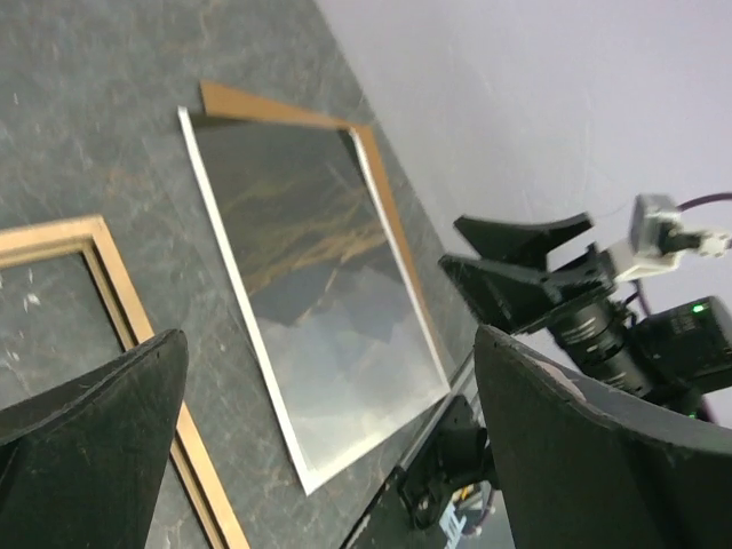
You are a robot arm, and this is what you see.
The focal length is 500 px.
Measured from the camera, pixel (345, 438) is 51.6 cm away.
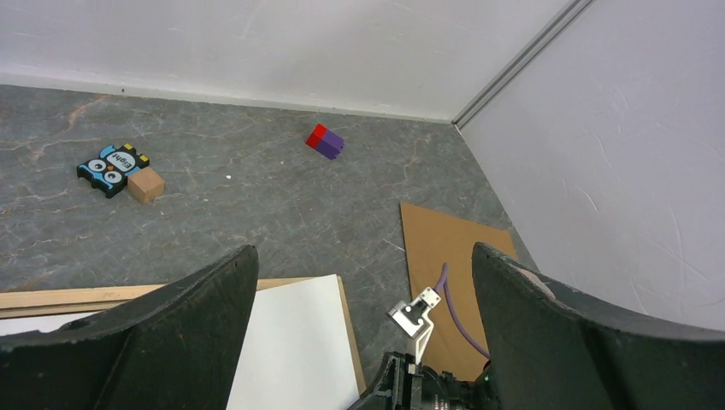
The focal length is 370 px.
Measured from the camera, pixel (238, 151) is 59.1 cm away.
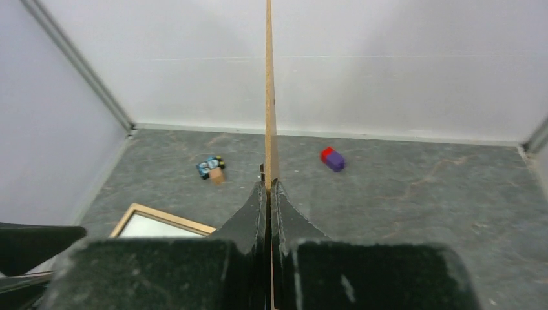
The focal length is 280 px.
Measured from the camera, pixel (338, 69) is 65.0 cm away.
